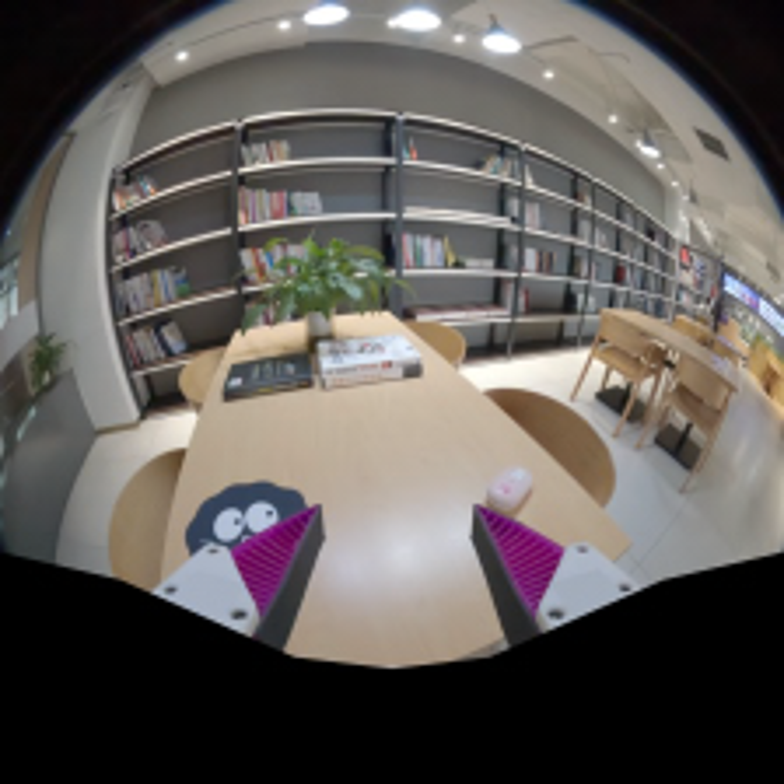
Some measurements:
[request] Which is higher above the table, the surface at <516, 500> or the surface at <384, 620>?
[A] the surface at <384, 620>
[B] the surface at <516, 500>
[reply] B
